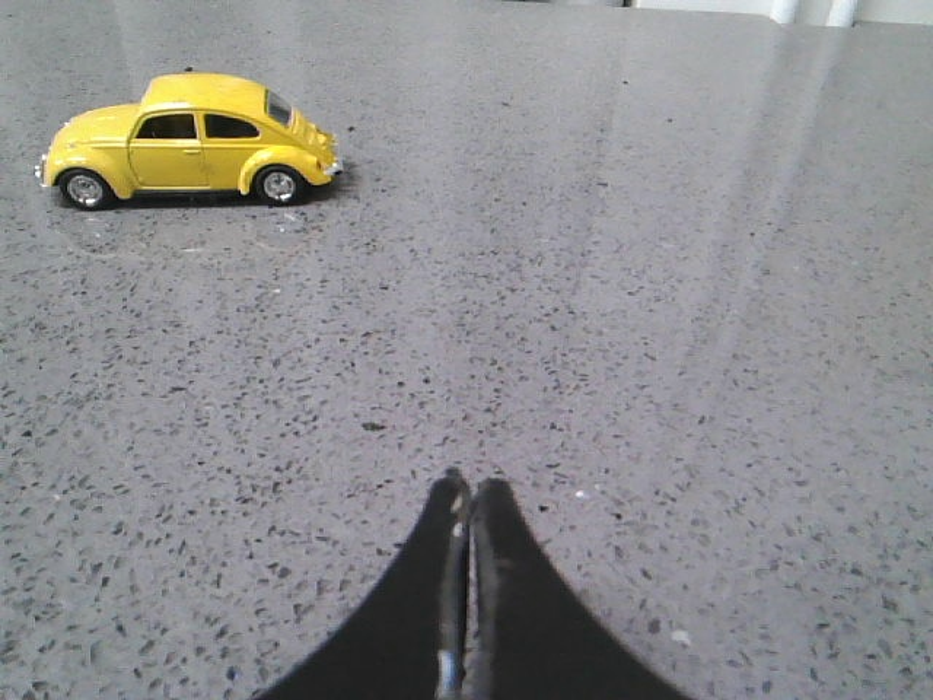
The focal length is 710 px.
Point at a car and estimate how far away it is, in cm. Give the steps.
Location: (206, 131)
Endpoints: (186, 72), (189, 191)
Apparent size = √((189 - 186)² + (191 - 72)²) = 119 px
Real size ≈ 4.8 cm
Distance from the camera = focal length · real size / apparent size = 710 · 4.8 / 119 = 28.6 cm
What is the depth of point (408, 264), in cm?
25.7
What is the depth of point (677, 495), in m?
0.178
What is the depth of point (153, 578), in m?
0.151
